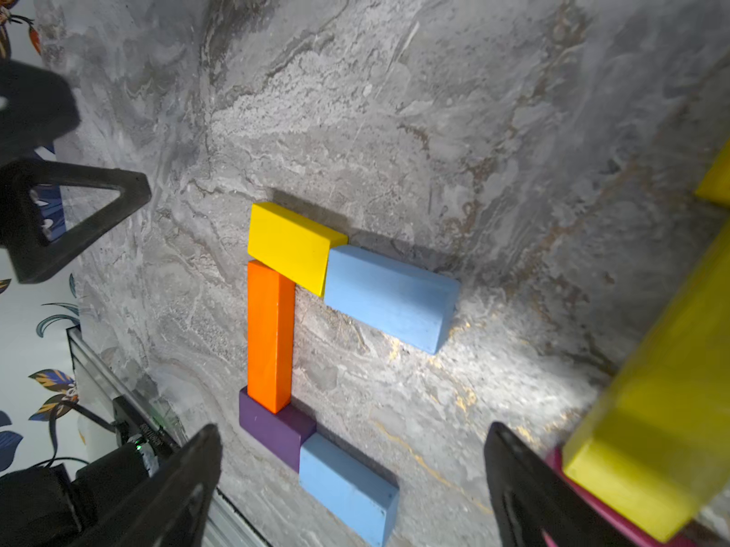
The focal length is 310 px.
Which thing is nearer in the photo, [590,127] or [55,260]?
[590,127]

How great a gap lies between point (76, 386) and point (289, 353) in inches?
22.62

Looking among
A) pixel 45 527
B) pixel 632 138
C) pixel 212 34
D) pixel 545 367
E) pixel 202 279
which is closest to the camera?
pixel 632 138

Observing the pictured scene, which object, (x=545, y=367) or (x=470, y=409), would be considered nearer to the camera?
(x=545, y=367)

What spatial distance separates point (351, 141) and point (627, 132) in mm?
106

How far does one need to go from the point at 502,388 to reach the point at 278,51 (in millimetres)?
195

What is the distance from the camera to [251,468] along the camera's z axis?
255 mm

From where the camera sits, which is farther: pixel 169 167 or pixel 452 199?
pixel 169 167

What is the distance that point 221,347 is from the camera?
9.69 inches

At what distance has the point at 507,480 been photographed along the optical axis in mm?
85

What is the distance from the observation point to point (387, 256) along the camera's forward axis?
150 millimetres

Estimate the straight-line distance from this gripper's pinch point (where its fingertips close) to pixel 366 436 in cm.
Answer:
9.2

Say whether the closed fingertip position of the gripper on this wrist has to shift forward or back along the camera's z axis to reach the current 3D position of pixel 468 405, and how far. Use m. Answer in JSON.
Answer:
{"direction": "forward", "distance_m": 0.044}

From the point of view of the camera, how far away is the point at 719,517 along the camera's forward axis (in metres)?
0.100

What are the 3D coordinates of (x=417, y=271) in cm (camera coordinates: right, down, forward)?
(2.2, -0.1, 13.3)

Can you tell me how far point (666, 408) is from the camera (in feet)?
0.296

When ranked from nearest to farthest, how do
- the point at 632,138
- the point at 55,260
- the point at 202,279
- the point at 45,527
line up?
the point at 632,138 < the point at 55,260 < the point at 202,279 < the point at 45,527

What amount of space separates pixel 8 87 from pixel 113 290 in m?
0.336

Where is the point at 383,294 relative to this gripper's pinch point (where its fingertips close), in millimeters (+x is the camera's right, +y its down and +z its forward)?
(10, -41, 39)

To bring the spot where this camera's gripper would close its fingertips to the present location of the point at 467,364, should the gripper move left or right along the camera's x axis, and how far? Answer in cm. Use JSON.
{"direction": "right", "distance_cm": 4.7}

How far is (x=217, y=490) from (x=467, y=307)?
1.010 ft

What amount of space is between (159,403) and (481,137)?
0.401m

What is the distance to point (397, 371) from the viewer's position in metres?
0.159

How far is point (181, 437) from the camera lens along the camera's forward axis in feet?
1.058

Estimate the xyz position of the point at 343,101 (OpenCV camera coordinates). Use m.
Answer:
(-0.011, -0.080, 0.151)

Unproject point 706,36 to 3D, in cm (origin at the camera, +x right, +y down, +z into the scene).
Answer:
(9.1, -5.9, 8.4)

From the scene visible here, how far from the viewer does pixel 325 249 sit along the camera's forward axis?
15.0cm
